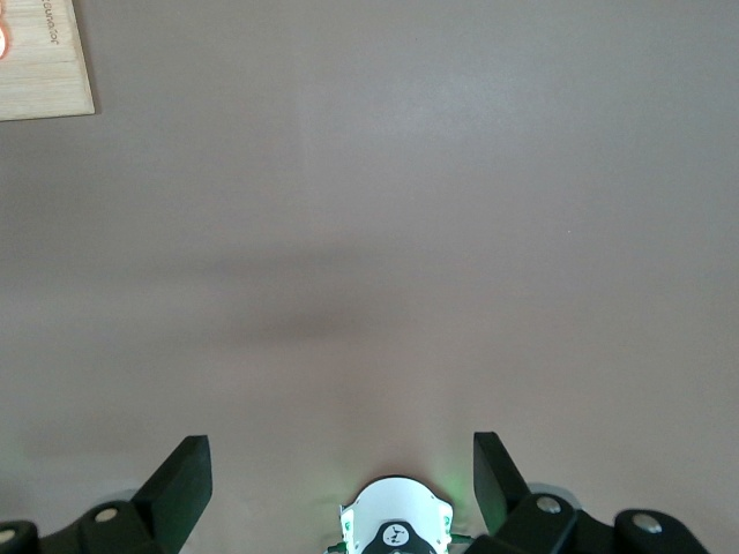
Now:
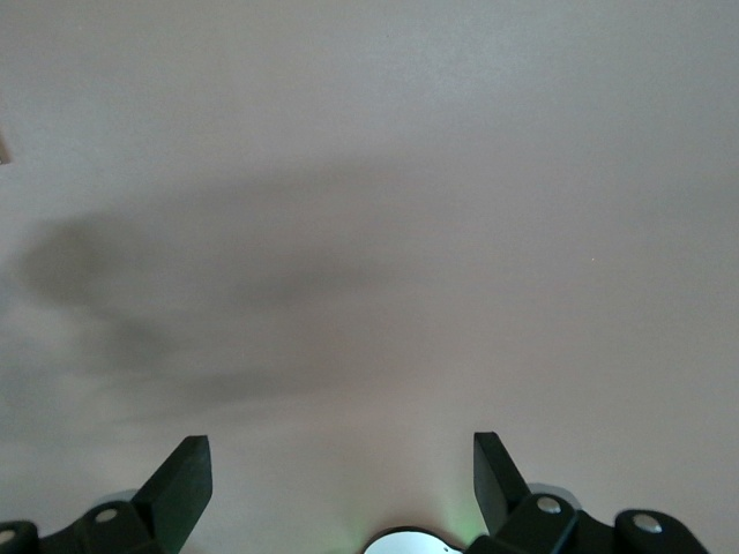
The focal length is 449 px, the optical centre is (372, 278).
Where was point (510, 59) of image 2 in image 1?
[509, 65]
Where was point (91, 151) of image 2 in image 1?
[168, 110]
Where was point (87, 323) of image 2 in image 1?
[137, 258]
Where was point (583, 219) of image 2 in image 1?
[561, 198]
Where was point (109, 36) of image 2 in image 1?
[199, 21]
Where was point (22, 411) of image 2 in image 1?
[64, 337]
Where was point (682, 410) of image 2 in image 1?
[642, 375]
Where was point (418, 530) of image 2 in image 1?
[408, 477]
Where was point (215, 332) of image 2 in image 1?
[247, 274]
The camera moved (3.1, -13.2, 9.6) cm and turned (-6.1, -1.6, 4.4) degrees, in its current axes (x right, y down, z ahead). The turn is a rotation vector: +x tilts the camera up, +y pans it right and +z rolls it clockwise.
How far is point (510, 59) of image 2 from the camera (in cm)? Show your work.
In image 1: (509, 65)
Lens distortion: small
Corrected for the turn = (509, 65) rotated by (6.1, 1.6, -4.4) degrees = (512, -11)
Parallax in y = -11 - 59 = -70 px
Pixels from centre = -11 - 278 = -289 px
Depth = (focal length × move down - pixels from centre × move ahead) / parallax = (449 × (-13.2) - (-289) × 9.6) / (-70) = (-5926.8 - (-2774.4)) / (-70) = -3152.4 / (-70) = 45.0 cm
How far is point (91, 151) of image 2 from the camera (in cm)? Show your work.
In image 1: (168, 110)
Lens distortion: small
Corrected for the turn = (168, 110) rotated by (6.1, 1.6, -4.4) degrees = (160, 72)
Parallax in y = 72 - 151 = -79 px
Pixels from centre = 72 - 278 = -206 px
Depth = (focal length × move down - pixels from centre × move ahead) / parallax = (449 × (-13.2) - (-206) × 9.6) / (-79) = (-5926.8 - (-1977.6)) / (-79) = -3949.2 / (-79) = 50.0 cm
